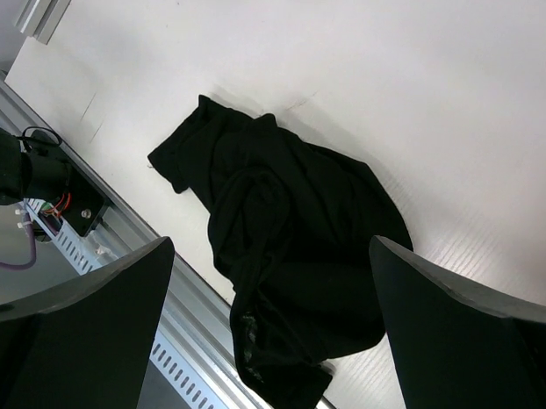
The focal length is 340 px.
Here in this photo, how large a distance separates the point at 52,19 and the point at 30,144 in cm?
20.7

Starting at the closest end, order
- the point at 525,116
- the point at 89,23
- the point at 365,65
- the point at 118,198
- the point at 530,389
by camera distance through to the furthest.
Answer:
1. the point at 530,389
2. the point at 525,116
3. the point at 365,65
4. the point at 118,198
5. the point at 89,23

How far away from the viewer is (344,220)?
332 millimetres

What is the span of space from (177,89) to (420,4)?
305 millimetres

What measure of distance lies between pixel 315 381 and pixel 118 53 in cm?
51.0

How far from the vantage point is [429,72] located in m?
0.346

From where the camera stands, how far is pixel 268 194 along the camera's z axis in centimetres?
35.5

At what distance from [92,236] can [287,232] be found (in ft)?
1.022

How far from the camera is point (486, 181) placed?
320 millimetres

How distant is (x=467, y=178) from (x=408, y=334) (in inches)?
10.55

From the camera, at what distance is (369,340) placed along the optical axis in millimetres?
304

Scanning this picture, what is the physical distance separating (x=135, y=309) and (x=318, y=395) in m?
0.296

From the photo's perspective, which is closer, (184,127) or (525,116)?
(525,116)

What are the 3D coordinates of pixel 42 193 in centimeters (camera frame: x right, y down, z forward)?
(-31.6, -1.5, 46.6)

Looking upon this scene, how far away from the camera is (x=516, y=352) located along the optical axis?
0.199 feet

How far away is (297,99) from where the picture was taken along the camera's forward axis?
39.6 cm

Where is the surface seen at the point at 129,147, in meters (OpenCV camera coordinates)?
(-0.202, -0.081, 0.482)

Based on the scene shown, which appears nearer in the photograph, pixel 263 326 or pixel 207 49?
pixel 263 326

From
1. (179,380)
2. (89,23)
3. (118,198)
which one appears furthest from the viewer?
(89,23)

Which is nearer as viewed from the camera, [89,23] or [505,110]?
[505,110]

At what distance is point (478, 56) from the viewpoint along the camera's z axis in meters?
0.332

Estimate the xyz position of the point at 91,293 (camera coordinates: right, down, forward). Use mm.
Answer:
(-46, 23, 87)

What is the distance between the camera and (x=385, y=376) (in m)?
0.337
